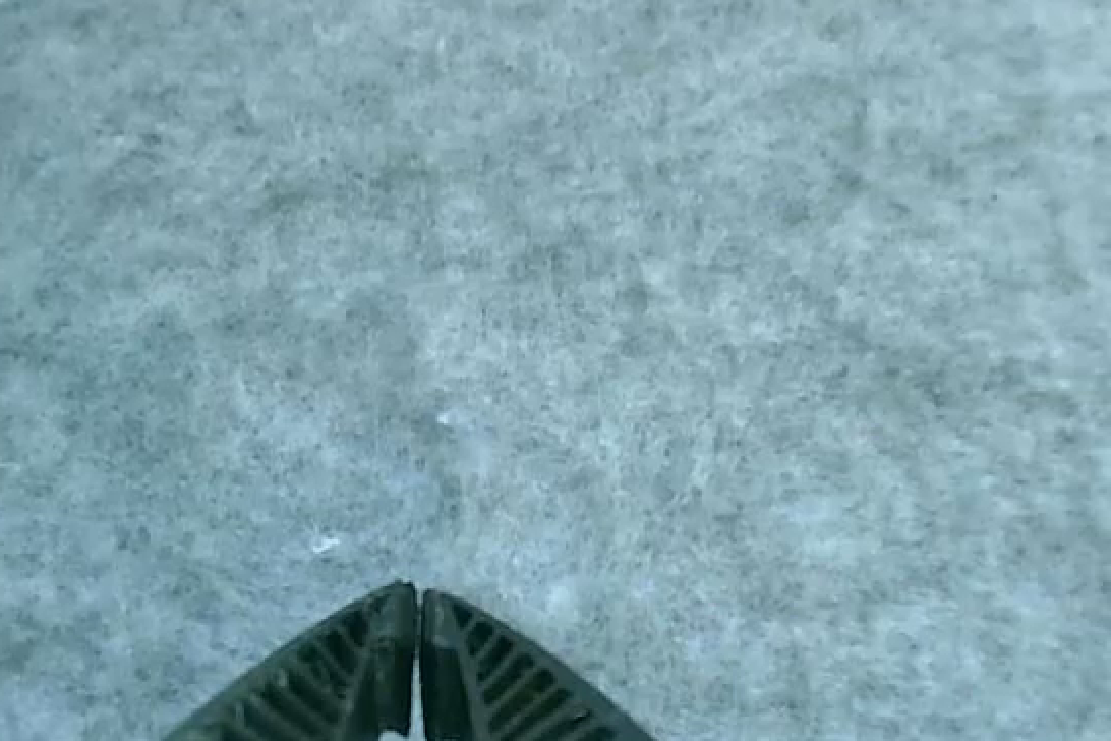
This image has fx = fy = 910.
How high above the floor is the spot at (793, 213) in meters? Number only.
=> 0.000
